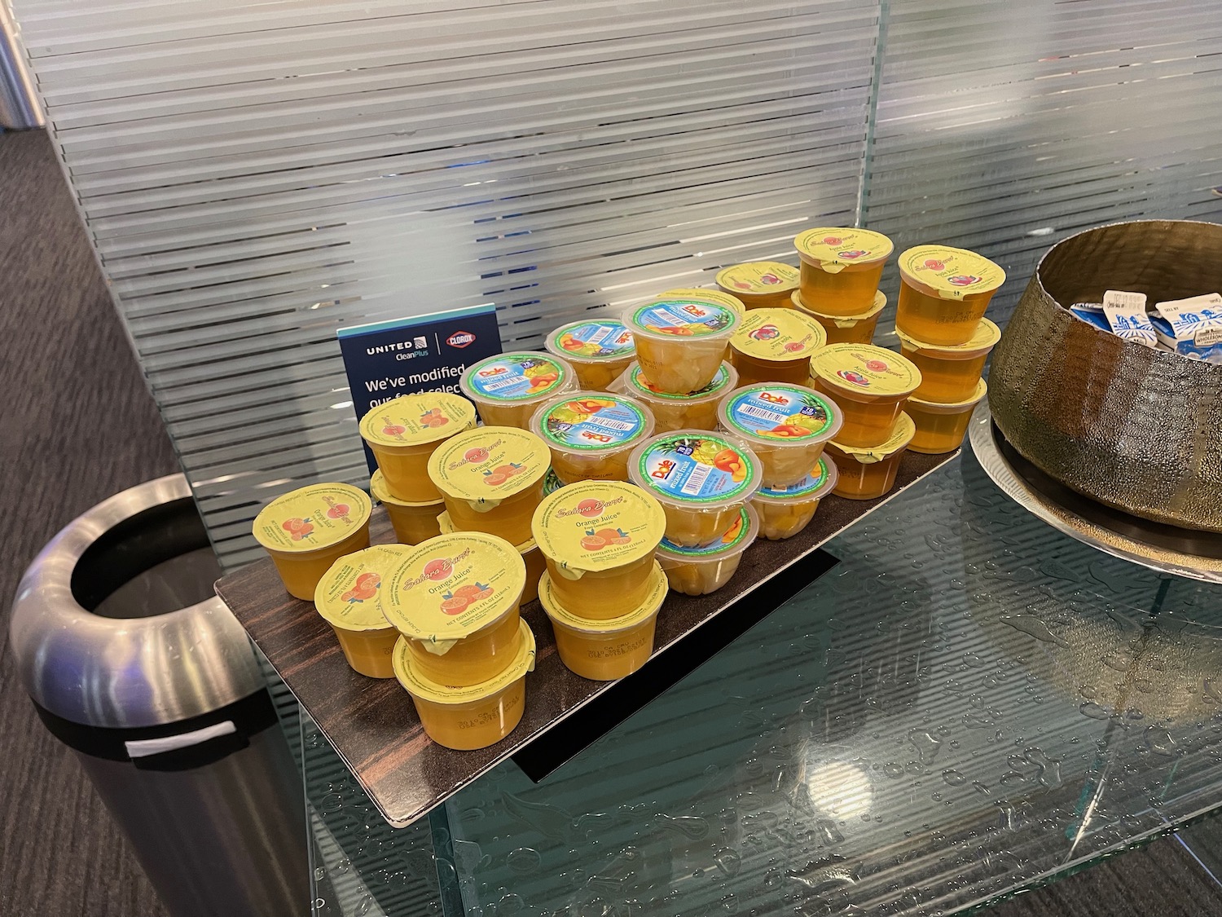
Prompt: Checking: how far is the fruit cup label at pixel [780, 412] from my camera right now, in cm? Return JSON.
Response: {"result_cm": 91.7}

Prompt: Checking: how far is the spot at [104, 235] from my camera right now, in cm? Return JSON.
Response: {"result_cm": 86.1}

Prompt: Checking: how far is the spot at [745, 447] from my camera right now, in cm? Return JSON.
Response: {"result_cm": 88.0}

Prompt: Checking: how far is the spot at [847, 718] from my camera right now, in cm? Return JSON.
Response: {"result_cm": 90.0}

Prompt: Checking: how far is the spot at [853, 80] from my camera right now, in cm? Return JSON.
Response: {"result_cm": 106.4}

